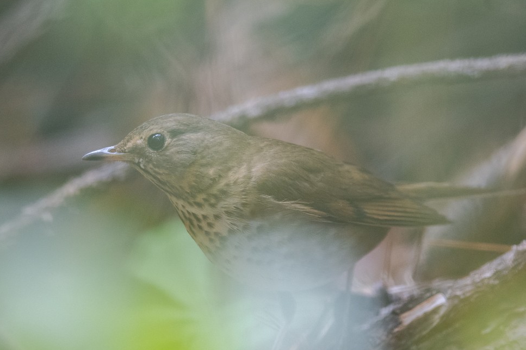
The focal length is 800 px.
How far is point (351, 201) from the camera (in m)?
0.30
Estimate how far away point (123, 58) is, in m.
0.39
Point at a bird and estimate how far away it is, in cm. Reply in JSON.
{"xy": [271, 199], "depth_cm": 28.0}
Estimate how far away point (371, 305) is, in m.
0.33
